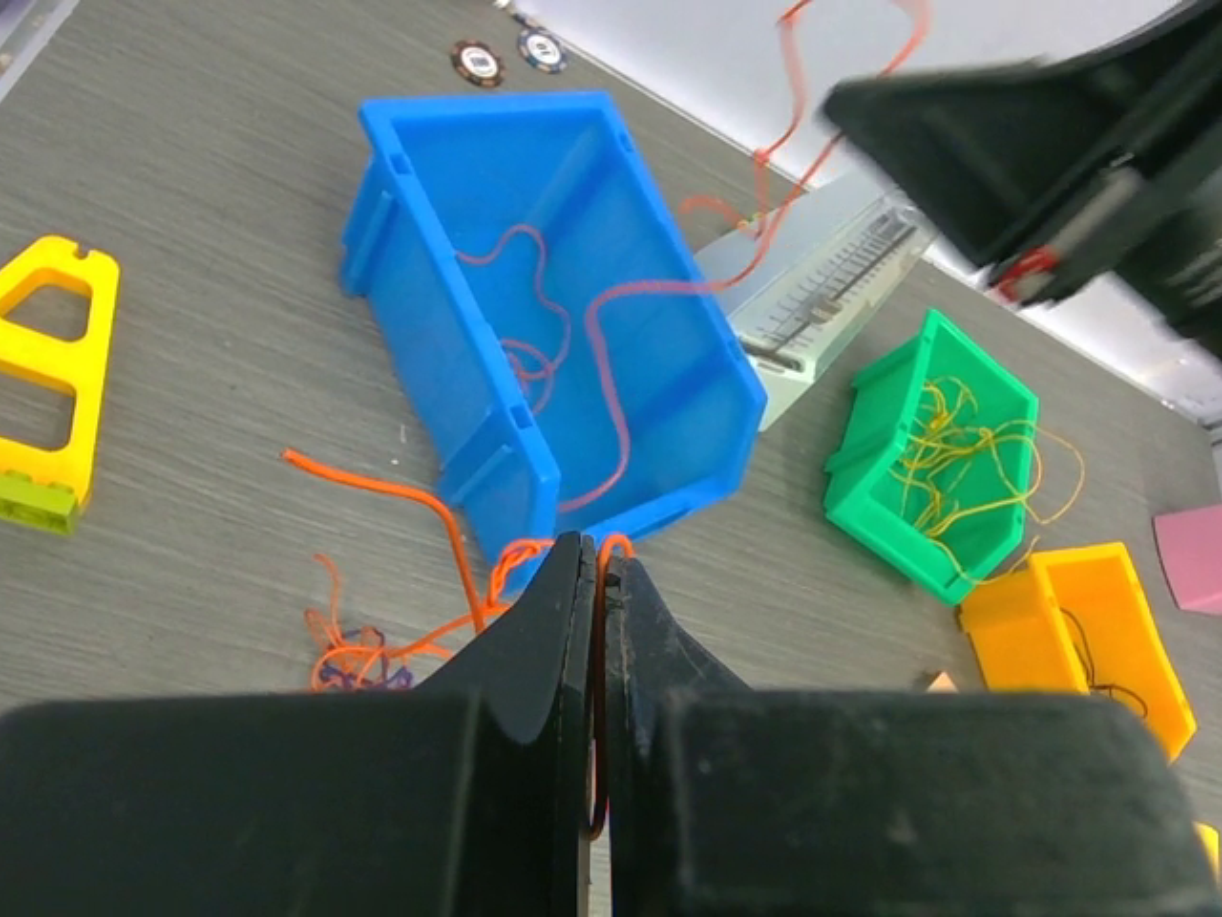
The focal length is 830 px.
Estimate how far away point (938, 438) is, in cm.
63.7
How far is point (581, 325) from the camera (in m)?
0.53
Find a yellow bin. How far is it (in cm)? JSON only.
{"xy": [1058, 621], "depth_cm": 55.4}
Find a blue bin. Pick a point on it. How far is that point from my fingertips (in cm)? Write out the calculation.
Where the fingertips would meet: pixel (599, 562), depth ≈ 14.9 cm
Blue bin: pixel (489, 163), depth ≈ 46.6 cm
Ahead = object depth − fingertip depth = 46.6 − 14.9 = 31.7 cm
Right of the fingertips ≈ -6.9 cm
Down from the fingertips ≈ -18.6 cm
Total distance = √(ahead² + right² + down²) = √(31.7² + (-6.9)² + (-18.6)²) = 37.4 cm
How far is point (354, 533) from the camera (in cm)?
42.5
